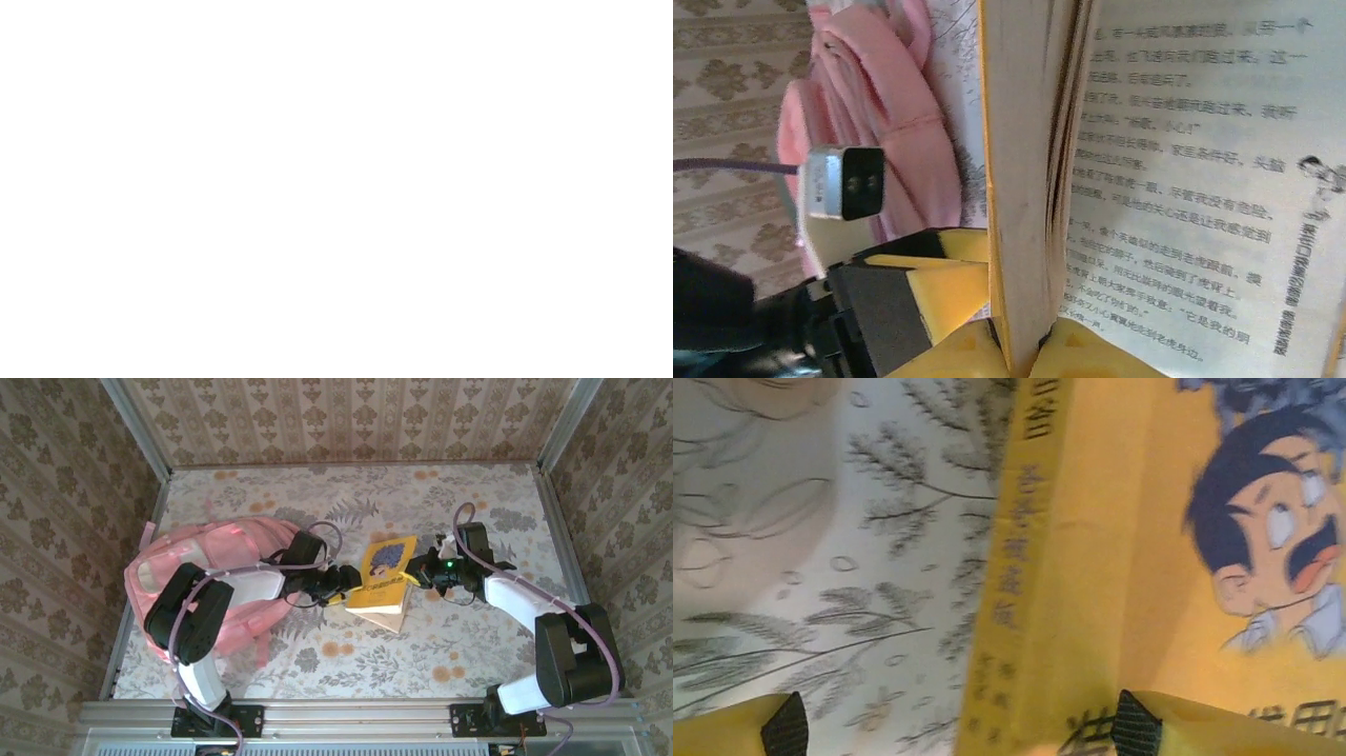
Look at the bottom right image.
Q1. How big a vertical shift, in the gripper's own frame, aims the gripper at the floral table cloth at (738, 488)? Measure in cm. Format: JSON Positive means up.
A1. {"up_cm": 4.1}

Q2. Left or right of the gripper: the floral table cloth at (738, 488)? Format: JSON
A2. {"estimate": "left"}

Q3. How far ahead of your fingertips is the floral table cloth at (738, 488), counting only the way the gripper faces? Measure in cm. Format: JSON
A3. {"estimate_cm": 1.5}

